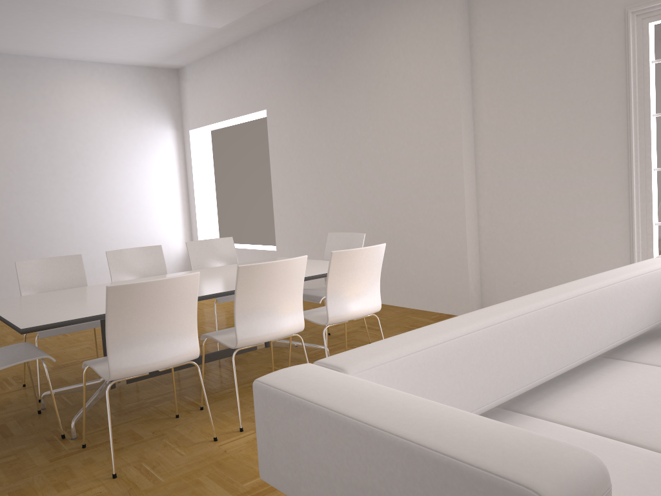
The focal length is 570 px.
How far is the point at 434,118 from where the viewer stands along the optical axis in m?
5.59

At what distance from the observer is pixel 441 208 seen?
5630mm

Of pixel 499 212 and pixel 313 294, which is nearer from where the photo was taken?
pixel 313 294

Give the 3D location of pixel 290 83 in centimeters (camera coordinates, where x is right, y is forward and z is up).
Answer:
(-51, 730, 194)

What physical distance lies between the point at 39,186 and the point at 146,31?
111 inches

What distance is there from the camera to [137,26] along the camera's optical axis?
718 centimetres

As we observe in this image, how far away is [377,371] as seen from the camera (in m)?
1.48

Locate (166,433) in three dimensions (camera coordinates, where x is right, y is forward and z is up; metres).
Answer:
(-0.92, 3.21, -1.11)

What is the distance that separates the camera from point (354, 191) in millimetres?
6576

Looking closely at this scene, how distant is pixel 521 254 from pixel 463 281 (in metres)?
0.61

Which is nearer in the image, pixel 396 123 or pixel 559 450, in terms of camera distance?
pixel 559 450

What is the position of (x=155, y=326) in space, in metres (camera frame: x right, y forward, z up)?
(-0.87, 2.85, -0.45)

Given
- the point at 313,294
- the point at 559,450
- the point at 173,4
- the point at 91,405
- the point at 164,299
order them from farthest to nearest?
the point at 173,4 > the point at 313,294 > the point at 91,405 > the point at 164,299 > the point at 559,450

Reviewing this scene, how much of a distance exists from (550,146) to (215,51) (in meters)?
5.57

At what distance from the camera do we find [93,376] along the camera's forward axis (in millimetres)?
4374

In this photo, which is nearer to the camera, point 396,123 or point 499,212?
point 499,212

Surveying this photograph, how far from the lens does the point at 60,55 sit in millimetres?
8275

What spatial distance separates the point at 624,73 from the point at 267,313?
3290mm

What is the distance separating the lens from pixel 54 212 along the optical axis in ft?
27.8

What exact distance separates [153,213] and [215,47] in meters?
2.88

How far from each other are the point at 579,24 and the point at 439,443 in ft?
14.9

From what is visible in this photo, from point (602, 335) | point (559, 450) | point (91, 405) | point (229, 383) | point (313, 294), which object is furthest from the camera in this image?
point (313, 294)

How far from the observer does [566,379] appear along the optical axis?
217 cm
